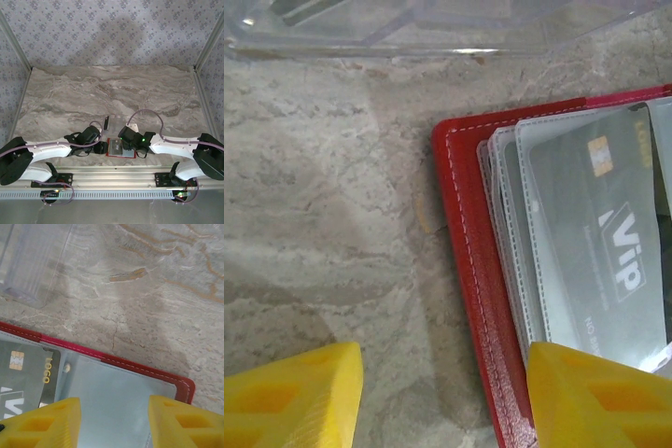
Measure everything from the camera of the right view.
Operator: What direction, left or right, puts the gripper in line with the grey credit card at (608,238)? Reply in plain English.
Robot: Relative to the end effector, the grey credit card at (608,238) falls on the right.
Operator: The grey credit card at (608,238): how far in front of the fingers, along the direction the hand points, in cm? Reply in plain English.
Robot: Counting only the direction the gripper points, the grey credit card at (608,238) is ahead of the jaw tips by 3.5 cm.
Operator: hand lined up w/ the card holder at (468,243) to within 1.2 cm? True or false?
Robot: False.
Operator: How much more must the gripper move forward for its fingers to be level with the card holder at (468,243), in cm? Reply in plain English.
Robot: The approach-axis offset between the TCP and the card holder at (468,243) is 2.0 cm.
